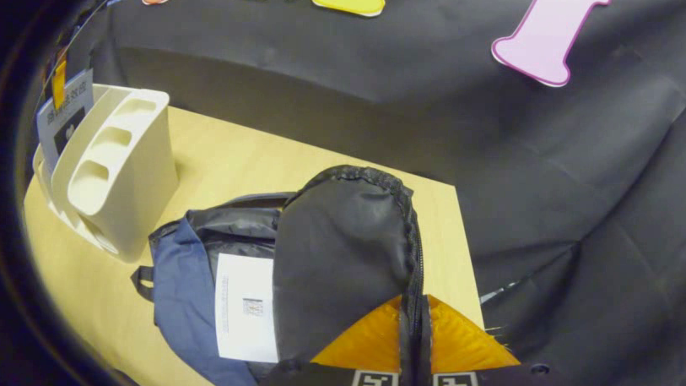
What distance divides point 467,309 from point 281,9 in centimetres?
76.4

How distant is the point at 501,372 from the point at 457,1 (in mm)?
557

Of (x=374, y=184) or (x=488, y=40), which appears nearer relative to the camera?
(x=374, y=184)

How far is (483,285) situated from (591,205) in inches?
20.28

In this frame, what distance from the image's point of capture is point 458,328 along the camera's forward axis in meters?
0.098

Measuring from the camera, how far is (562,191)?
538 millimetres

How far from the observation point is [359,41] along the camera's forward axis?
466mm

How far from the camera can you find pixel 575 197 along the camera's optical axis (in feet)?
1.735

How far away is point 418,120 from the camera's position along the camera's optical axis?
0.554m

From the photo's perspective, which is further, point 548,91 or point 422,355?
point 548,91

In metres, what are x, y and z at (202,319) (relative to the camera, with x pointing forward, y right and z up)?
(0.309, -0.209, -0.187)

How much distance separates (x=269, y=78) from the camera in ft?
1.847

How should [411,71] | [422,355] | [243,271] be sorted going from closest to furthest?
1. [422,355]
2. [243,271]
3. [411,71]

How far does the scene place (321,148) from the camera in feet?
2.287

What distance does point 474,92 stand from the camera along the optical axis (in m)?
0.469

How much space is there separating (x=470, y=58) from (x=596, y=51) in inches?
10.85

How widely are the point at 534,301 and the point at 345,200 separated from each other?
0.890 metres

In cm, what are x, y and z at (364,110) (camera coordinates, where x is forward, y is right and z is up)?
(56.9, 4.1, 20.0)

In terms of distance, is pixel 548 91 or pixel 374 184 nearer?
pixel 374 184

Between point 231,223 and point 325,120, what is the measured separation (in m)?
0.337

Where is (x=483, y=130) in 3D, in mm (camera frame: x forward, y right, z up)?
(526, 294, 157)

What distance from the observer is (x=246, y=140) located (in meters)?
0.666

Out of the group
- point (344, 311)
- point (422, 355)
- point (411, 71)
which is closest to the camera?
point (422, 355)
